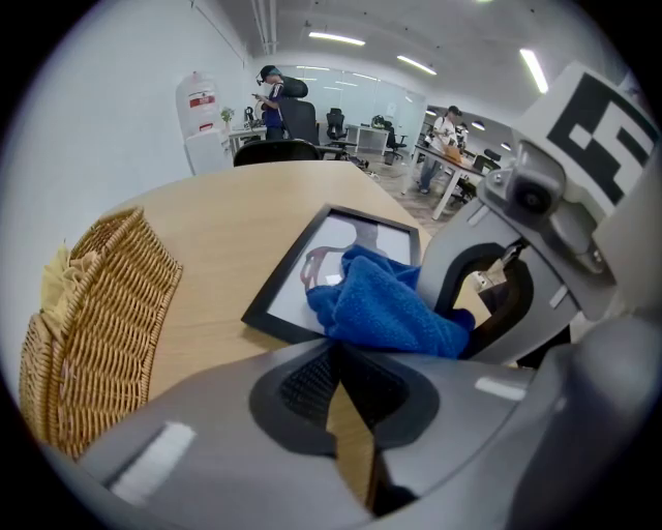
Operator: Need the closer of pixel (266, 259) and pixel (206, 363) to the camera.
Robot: That's pixel (206, 363).
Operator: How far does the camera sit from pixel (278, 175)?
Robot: 336 millimeters or so.
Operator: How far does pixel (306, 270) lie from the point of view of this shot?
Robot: It's roughly 159 millimeters from the lens.
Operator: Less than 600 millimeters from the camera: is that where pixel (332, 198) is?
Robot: yes
